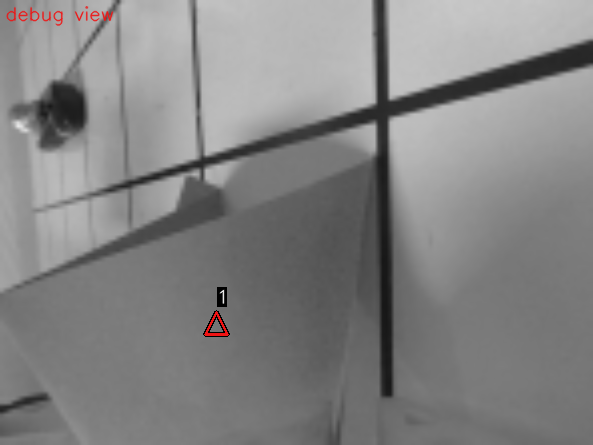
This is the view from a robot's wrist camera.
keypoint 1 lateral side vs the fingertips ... left
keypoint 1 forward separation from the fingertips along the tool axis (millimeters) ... 21
